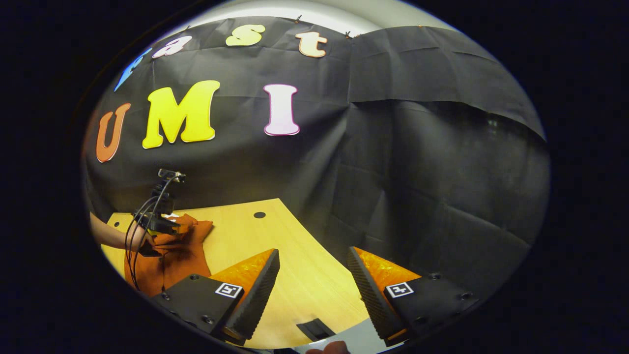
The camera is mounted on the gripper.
the spot at [197, 126] minus the spot at [220, 275] depth (centimeters): 39
the spot at [430, 146] depth from viewpoint (centimeters): 48
closer: the spot at [269, 183] or the spot at [433, 177]: spot at [433, 177]
the spot at [323, 89] depth (from camera) (centimeters): 72
the spot at [391, 202] depth value (centimeters): 67
